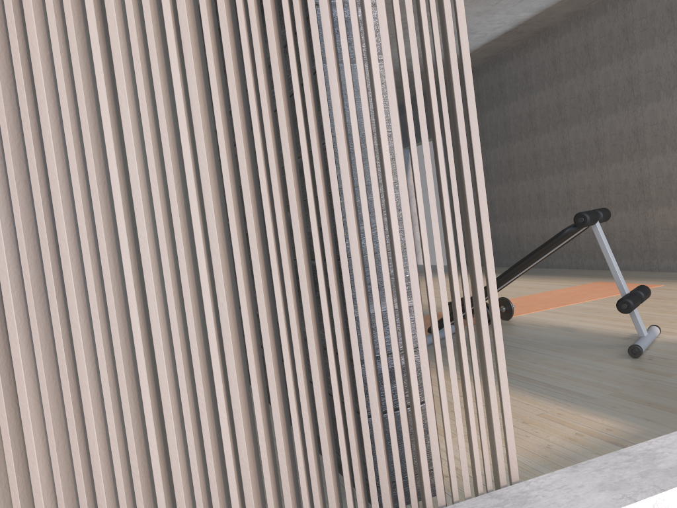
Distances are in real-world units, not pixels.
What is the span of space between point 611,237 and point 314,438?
594 cm

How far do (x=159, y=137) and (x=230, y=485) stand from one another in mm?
615

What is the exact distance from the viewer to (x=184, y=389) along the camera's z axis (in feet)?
3.25

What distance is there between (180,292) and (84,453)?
299 mm

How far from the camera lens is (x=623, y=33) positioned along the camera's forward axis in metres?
5.74

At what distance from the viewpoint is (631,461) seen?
1232 mm

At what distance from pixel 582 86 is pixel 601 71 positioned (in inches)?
11.6

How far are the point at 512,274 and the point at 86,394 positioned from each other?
2.76 m

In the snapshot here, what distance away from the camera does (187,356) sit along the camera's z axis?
1.01 meters

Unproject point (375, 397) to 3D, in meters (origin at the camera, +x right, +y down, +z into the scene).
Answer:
(0.07, 0.27, 1.11)

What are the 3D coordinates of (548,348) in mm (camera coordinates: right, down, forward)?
(1187, 533, 3316)

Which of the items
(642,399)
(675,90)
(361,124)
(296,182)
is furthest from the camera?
(675,90)

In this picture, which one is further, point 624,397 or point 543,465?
point 624,397

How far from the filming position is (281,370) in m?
1.09

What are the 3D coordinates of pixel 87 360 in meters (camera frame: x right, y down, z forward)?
(-0.40, 0.17, 0.94)

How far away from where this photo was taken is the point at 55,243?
0.94 m

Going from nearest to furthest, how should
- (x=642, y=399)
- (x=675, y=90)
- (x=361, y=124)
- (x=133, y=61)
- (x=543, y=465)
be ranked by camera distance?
(x=133, y=61)
(x=361, y=124)
(x=543, y=465)
(x=642, y=399)
(x=675, y=90)

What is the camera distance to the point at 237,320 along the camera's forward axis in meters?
1.05

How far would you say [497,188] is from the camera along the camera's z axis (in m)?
7.95

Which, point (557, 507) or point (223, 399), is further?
point (557, 507)

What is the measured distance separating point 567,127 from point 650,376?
462 centimetres

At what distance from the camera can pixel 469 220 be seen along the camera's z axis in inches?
47.0
